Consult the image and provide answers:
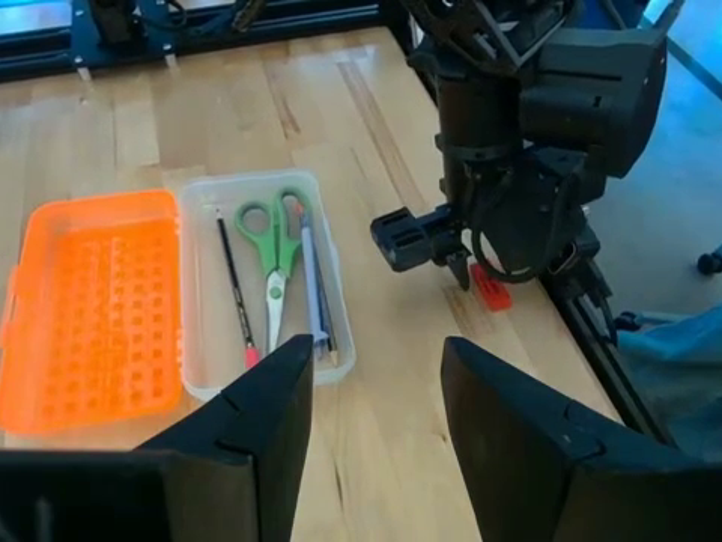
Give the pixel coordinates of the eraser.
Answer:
(489, 289)

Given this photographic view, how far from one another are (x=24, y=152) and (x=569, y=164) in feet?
1.801

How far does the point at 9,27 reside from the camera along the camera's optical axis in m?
0.620

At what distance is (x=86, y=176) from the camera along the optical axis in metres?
0.505

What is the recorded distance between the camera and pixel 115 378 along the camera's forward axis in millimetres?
383

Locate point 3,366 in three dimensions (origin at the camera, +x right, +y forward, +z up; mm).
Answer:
(-273, 354, -73)

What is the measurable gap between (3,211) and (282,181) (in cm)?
28.6

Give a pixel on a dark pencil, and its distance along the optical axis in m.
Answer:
(235,286), 0.431 m

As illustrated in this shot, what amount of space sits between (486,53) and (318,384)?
267mm

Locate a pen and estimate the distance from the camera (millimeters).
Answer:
(318,294), 431 millimeters

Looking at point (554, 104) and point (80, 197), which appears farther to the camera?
point (80, 197)

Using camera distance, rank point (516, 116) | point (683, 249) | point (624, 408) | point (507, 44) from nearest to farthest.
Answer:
point (507, 44)
point (516, 116)
point (624, 408)
point (683, 249)

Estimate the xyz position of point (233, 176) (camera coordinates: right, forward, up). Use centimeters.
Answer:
(-12.5, 47.1, 9.2)

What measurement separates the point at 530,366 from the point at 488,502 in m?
0.360

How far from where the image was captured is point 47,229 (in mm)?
439

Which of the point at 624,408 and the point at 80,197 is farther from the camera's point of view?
the point at 80,197

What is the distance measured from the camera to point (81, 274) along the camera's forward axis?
433 mm

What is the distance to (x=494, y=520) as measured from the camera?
80 mm

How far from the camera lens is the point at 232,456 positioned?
5.7cm

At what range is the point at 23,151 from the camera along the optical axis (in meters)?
0.519
